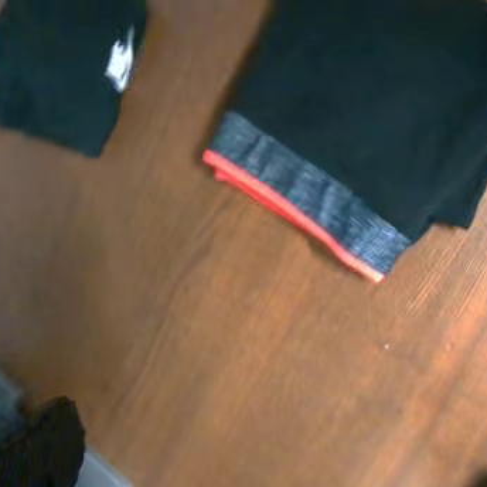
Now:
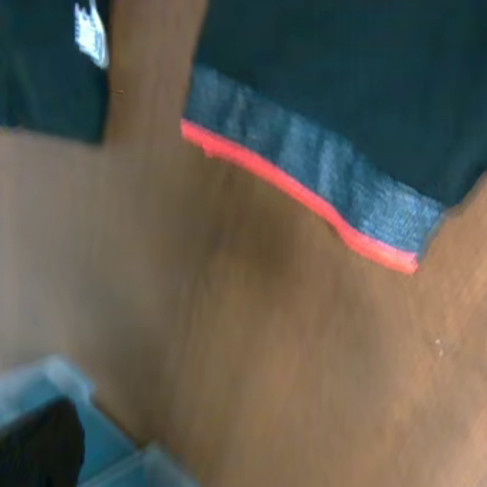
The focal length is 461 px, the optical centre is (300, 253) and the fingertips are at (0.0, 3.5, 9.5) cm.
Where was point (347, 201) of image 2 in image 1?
[342, 231]
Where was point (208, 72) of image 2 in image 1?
[239, 120]
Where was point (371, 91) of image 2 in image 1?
[369, 157]
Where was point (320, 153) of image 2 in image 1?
[324, 194]
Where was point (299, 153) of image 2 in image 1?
[306, 192]
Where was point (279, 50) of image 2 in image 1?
[301, 115]
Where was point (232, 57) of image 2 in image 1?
[261, 112]
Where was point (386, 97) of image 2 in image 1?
[380, 163]
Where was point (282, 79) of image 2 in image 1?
[300, 136]
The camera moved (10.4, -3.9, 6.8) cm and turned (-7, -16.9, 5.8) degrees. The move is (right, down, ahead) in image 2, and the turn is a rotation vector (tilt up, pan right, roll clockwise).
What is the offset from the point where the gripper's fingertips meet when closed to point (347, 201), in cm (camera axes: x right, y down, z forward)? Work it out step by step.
Match in image 1: (342, 231)
Lens distortion: small
Without the rotation = (342, 231) rotated by (7, 16.9, -5.8) degrees = (483, 158)
Parallax in x = 483 - 347 = 136 px
Pixels from centre = 483 - 300 = 183 px
Depth = (focal length * move right - pixels from centre * move ahead) / parallax = (461 * 10.4 - 183 * 6.8) / 136 = (4794.4 - 1244.4) / 136 = 3550 / 136 = 26.1 cm
Right of the camera = (x - centre x) * depth / focal length = (347 - 300) * 26.1 / 461 = 2.7 cm
Down from the camera = (y - centre y) * depth / focal length = (201 - 253) * 26.1 / 461 = -2.9 cm
From the fingertips = (right, down, depth) - fingertips = (2.7, -2.9, 26.1) - (0.0, 3.5, 9.5) = (2.7, -6.4, 16.6) cm
Would closing now pinch that exact spot? no
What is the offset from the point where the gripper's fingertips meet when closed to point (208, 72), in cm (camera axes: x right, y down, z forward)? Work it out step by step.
Match in image 1: (239, 120)
Lens distortion: small
Without the rotation = (239, 120) rotated by (7, 16.9, -5.8) degrees = (359, 56)
Parallax in x = 359 - 208 = 151 px
Pixels from centre = 359 - 300 = 59 px
Depth = (focal length * move right - pixels from centre * move ahead) / parallax = (461 * 10.4 - 59 * 6.8) / 151 = (4794.4 - 401.2) / 151 = 4393.2 / 151 = 29.1 cm
Right of the camera = (x - centre x) * depth / focal length = (208 - 300) * 29.1 / 461 = -5.8 cm
Down from the camera = (y - centre y) * depth / focal length = (72 - 253) * 29.1 / 461 = -11.4 cm
From the fingertips = (right, down, depth) - fingertips = (-5.8, -11.4, 29.1) - (0.0, 3.5, 9.5) = (-5.8, -14.9, 19.6) cm
Would closing now pinch that exact spot? no
